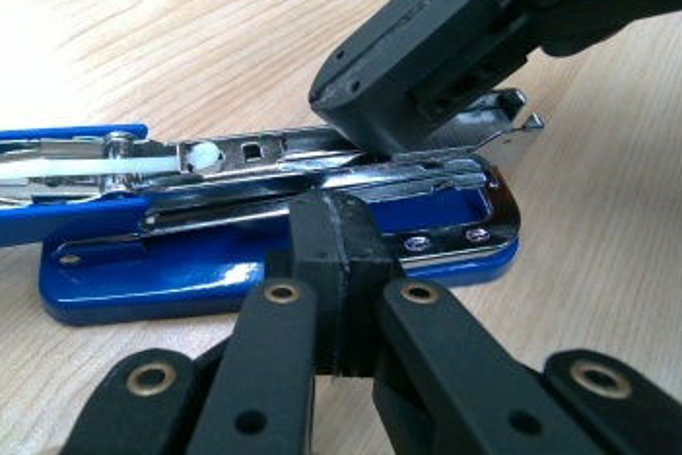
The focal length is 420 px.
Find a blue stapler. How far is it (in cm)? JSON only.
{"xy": [154, 216], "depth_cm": 10.1}
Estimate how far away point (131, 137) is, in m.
0.102
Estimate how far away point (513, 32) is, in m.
0.075
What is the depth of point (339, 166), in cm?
10.0
